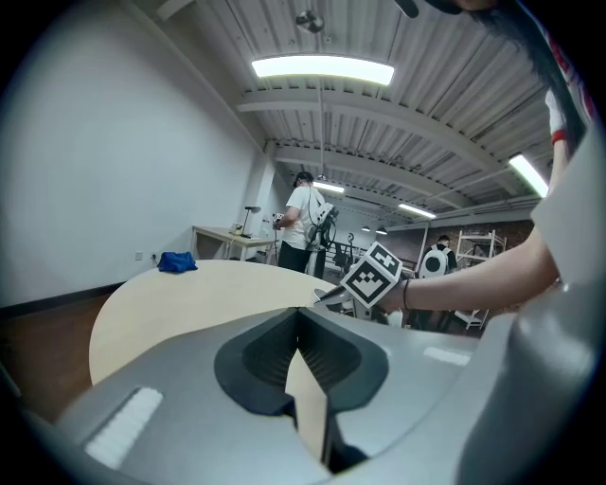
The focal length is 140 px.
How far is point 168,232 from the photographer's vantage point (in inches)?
50.76

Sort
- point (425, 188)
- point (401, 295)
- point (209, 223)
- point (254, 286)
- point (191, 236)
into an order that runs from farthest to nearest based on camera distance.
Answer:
point (425, 188)
point (209, 223)
point (191, 236)
point (254, 286)
point (401, 295)

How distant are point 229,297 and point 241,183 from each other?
8.086 ft

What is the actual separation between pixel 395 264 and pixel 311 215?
110.1 cm

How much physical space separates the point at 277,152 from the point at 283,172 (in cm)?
110.3

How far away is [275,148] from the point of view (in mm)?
2724

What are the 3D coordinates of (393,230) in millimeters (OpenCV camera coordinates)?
(2927, -347, 4035)

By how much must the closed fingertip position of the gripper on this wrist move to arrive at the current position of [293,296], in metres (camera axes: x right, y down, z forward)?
(-0.038, 0.169, 0.453)

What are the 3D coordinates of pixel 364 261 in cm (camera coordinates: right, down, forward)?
(10.6, 3.4, 22.5)

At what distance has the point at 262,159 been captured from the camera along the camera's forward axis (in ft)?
8.533

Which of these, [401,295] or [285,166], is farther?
[285,166]

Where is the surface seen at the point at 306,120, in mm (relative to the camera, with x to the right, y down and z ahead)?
(96, -1941, 1893)

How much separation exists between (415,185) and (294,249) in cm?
282.0

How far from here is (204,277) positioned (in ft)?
1.628

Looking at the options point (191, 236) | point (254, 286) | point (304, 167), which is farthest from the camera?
point (304, 167)

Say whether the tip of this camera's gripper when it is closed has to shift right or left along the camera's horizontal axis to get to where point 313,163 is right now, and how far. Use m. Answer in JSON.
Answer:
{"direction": "right", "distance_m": 0.268}

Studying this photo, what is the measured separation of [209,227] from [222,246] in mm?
512

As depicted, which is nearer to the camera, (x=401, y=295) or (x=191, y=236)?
(x=401, y=295)

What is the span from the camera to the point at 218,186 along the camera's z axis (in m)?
1.865

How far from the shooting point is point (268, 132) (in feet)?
7.735

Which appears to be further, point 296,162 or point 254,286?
point 296,162

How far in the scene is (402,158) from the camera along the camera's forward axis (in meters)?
2.071

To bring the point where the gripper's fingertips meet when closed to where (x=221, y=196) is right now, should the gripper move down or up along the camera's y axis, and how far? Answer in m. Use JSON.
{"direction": "up", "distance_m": 0.753}

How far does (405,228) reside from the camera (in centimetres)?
394.7

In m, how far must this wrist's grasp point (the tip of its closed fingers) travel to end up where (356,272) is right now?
0.148

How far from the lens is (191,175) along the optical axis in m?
1.387

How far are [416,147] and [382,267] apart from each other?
8.962ft
